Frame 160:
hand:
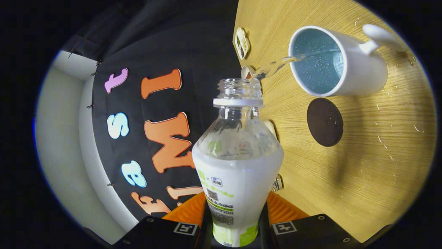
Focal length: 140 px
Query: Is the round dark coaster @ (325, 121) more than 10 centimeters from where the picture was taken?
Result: Yes.
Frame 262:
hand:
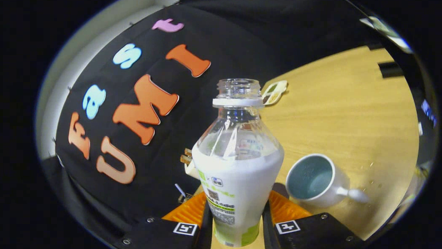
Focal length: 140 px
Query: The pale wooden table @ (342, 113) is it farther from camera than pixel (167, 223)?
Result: Yes.
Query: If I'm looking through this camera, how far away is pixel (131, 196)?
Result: Maybe 59 centimeters.
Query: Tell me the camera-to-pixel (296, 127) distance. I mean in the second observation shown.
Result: 35 centimeters.
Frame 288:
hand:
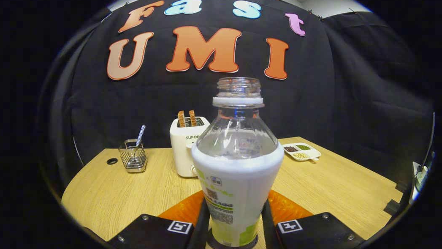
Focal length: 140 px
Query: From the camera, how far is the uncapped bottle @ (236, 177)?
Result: Around 7 centimeters.
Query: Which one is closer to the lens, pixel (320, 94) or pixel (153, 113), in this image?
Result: That would be pixel (153, 113).
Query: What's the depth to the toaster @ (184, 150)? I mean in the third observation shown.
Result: Maybe 31 centimeters.
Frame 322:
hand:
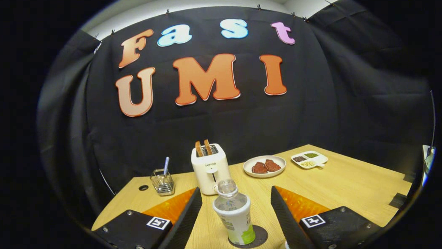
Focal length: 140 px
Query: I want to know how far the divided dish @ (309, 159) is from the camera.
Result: It's roughly 48 centimeters from the lens.
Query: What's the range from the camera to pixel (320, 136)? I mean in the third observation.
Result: The depth is 81 centimeters.
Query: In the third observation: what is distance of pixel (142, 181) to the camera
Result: Somewhere near 28 centimeters.
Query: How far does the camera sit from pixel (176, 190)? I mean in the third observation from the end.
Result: 66 centimeters, roughly.
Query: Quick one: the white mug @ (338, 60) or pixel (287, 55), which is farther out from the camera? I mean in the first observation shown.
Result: pixel (287, 55)
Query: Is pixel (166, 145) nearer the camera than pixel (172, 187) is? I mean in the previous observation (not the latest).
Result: No.
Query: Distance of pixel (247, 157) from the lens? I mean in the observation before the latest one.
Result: Maybe 7 centimeters.
